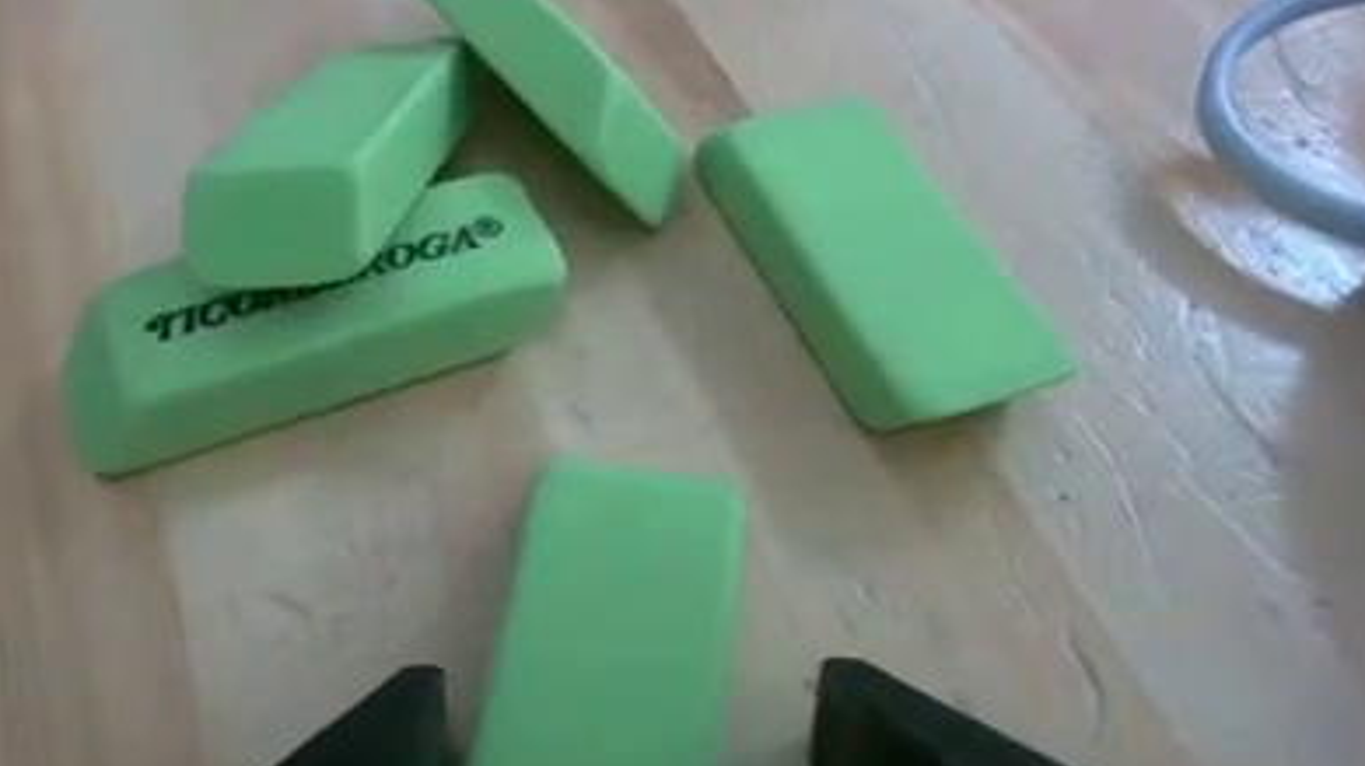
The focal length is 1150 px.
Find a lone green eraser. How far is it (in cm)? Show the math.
Pixel: (596, 732)
Edges: (481, 727), (720, 758)
Size in pixels = sqrt((720 - 481)^2 + (758 - 727)^2) = 241 px
Real size ≈ 2.0 cm
Distance = focal length * real size / size in pixels = 1150 * 2.0 / 241 = 9.5 cm
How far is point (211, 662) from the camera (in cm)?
10.6
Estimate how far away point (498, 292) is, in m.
0.120
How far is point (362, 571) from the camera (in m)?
0.112
